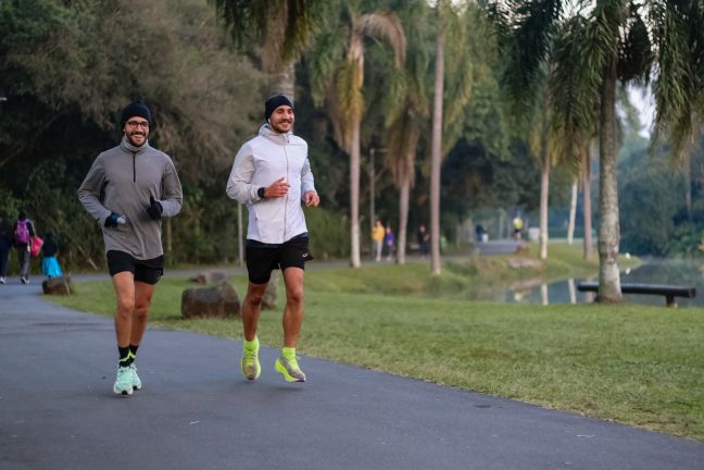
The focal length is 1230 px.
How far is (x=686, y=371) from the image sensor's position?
38.2ft

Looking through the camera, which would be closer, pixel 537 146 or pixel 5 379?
pixel 5 379

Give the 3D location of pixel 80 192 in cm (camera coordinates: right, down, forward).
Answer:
(-194, -31, 877)

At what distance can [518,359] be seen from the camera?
12.7 metres

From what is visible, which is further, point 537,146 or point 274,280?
point 537,146

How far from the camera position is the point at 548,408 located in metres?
8.52

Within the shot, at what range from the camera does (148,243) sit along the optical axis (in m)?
8.80

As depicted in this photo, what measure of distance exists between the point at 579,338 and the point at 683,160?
7867 millimetres

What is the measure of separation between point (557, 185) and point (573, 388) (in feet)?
199

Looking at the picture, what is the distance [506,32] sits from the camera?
24172 mm

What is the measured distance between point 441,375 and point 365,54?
1571 inches

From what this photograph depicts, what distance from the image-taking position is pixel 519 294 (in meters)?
42.8

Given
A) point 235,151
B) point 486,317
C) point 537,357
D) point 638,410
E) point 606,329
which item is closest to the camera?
point 638,410

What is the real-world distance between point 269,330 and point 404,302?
1176 centimetres

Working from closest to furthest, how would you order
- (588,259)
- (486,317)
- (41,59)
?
1. (486,317)
2. (41,59)
3. (588,259)

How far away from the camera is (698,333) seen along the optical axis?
16.7 m

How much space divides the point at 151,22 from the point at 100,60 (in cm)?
205

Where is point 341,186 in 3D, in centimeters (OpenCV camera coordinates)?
(-52, -244, 6197)

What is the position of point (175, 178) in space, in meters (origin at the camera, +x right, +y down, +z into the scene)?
(-1.29, -0.41, 8.99)

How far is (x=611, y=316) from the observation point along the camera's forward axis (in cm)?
2092

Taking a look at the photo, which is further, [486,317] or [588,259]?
[588,259]

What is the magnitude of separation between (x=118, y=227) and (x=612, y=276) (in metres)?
17.6

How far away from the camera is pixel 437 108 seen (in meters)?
44.9
